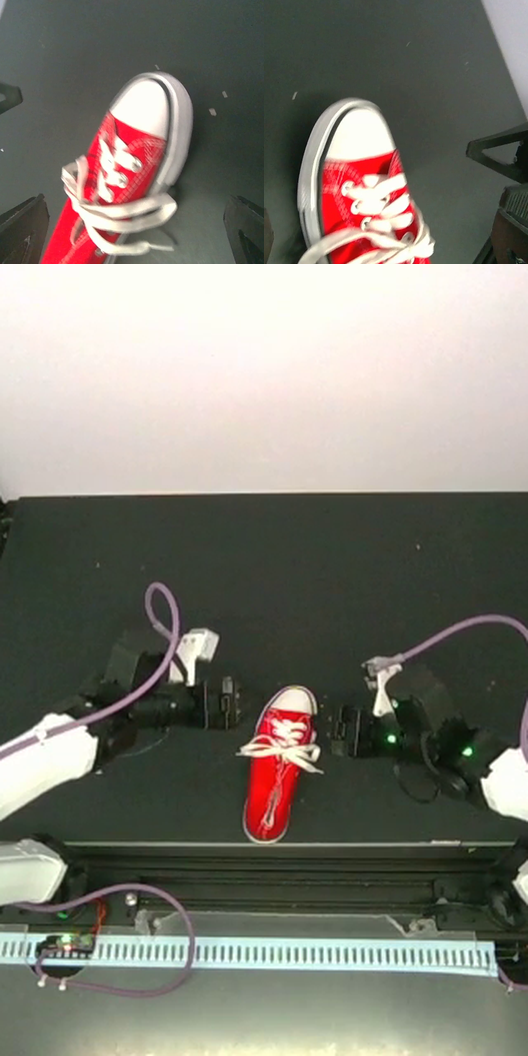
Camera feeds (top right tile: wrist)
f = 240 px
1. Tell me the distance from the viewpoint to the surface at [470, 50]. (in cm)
about 49.0 centimeters
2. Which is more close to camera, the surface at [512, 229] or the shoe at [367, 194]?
the surface at [512, 229]
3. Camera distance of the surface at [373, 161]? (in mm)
about 194 millimeters
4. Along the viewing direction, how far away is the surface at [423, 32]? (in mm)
about 384 millimeters
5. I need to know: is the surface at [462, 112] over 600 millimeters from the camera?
no
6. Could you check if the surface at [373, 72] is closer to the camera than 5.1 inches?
no
